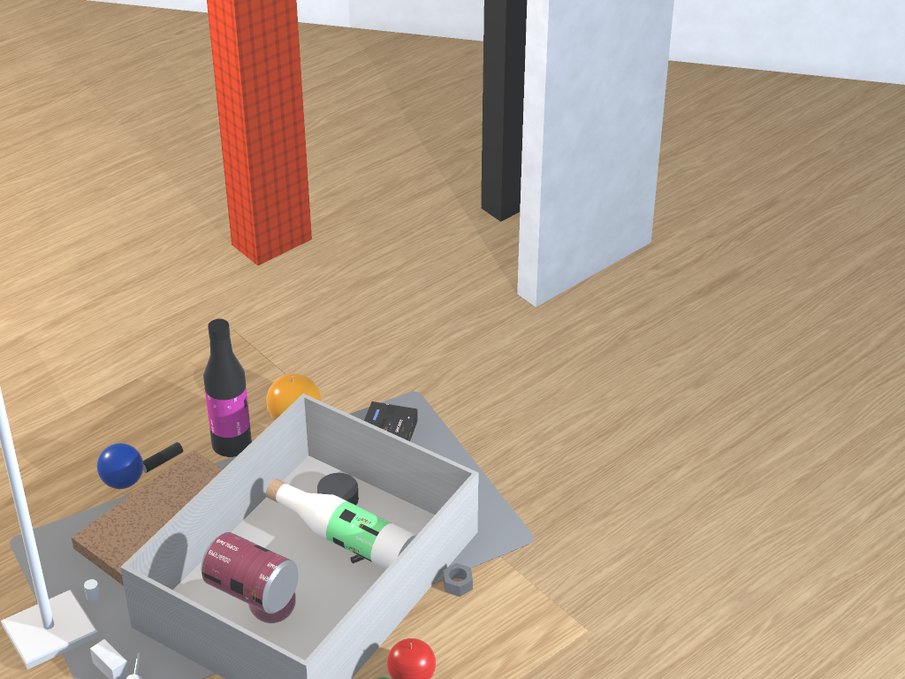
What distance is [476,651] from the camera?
2290 millimetres

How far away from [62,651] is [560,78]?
1664 millimetres

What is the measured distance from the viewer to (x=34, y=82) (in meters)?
4.499

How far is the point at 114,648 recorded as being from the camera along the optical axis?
2.291m

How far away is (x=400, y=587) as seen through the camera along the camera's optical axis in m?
2.284

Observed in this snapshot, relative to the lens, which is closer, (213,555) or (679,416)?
(213,555)

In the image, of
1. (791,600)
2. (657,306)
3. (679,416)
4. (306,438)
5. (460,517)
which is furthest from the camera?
(657,306)

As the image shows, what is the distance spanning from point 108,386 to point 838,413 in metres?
1.515

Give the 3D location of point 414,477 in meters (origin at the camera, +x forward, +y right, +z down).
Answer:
(2.451, -0.054, 0.197)

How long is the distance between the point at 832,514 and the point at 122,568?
1588mm

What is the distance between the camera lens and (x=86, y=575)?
238.9 centimetres

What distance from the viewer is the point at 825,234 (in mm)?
4003

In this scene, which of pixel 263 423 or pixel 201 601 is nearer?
pixel 201 601

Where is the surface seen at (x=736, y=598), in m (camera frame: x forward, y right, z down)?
(3.159, 0.522, 0.475)

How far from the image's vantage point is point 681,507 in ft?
10.936

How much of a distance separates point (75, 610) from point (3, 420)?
15.07 inches

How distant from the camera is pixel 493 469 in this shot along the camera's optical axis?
3.412 meters
